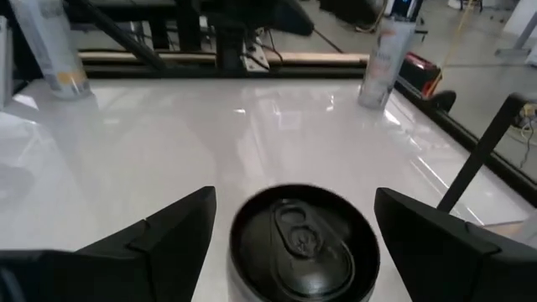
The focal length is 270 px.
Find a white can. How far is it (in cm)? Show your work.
Location: (396, 30)
Opposite edges: (371, 107), (399, 20)
Apparent size = √((399 - 371)² + (107 - 20)²) = 91 px
True size ≈ 15.5 cm
Depth = focal length · true size / apparent size = 270 · 15.5 / 91 = 46.0 cm
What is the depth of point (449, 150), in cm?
44.3
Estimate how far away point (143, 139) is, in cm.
39.3
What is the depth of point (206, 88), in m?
0.54
